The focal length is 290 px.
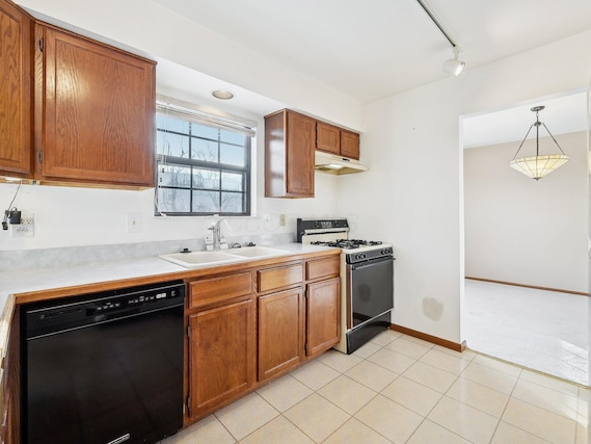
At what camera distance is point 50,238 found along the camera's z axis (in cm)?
171

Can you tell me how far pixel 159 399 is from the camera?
153 cm

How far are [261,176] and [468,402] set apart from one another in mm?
2443

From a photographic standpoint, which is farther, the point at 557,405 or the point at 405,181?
the point at 405,181

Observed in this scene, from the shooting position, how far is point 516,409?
75.2 inches

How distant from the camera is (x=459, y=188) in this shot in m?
2.70

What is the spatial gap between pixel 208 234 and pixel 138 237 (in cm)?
53

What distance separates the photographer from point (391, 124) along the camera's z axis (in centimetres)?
317

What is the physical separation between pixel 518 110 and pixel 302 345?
3755 mm

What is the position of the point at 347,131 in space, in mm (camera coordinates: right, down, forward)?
(594, -1042, 3293)

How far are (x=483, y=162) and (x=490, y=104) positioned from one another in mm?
3446

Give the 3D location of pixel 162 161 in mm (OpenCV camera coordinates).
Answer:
(-1070, -484, 2274)

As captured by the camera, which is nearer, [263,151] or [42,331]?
[42,331]

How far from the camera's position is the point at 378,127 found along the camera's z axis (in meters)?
3.27

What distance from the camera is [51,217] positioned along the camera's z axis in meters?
1.72

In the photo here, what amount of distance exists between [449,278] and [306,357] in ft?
5.08

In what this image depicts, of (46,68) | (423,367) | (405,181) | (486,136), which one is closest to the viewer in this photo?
(46,68)

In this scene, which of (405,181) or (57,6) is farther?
(405,181)

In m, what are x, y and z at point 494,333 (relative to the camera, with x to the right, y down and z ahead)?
(2.13, 1.19, 3.09)

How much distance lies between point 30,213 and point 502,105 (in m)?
3.55

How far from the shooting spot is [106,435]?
137cm

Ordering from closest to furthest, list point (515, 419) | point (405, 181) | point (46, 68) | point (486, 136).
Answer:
point (46, 68), point (515, 419), point (405, 181), point (486, 136)

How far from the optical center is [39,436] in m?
1.20
